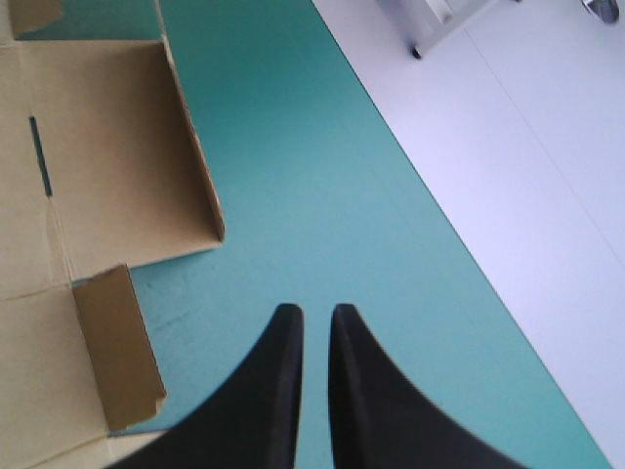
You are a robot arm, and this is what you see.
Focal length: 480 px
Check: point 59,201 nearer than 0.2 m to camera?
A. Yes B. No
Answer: B.
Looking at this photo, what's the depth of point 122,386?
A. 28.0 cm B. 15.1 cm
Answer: A.
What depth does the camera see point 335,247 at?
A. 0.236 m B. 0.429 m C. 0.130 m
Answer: B.
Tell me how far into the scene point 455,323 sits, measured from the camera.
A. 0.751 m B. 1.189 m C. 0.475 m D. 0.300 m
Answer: C.
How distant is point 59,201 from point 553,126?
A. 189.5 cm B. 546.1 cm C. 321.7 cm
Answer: A.
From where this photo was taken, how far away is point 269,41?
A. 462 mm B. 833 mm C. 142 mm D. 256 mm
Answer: A.
